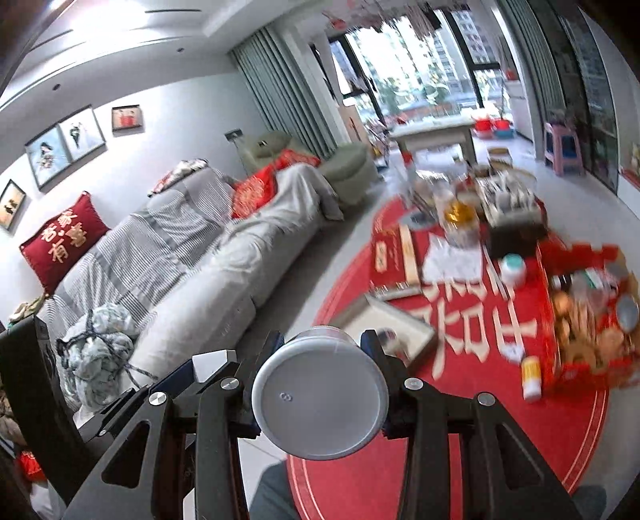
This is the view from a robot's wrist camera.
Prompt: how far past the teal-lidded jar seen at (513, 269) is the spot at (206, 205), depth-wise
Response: Around 1.17 meters, I think.

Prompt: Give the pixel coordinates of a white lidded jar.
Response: (320, 400)

